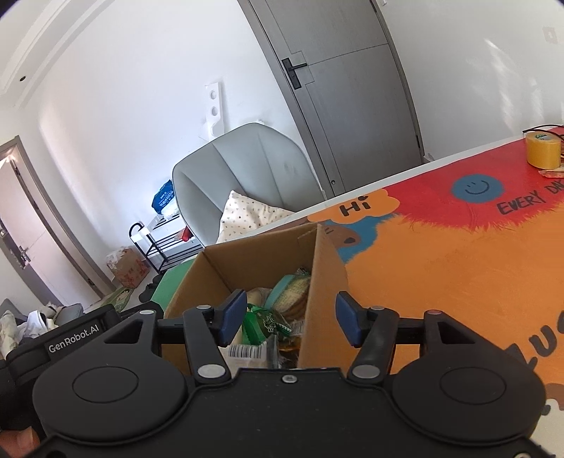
Query: How far is the spot at (293, 292) from me, looking through this camera? Answer in millimetres.
Result: Around 262 mm.
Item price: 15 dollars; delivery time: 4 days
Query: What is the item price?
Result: 15 dollars
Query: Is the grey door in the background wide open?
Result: No, the grey door is closed.
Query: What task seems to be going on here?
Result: Picking items from a cardboard box
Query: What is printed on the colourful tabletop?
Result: It has bright patches of colour with dark lettering and paw-like shapes.
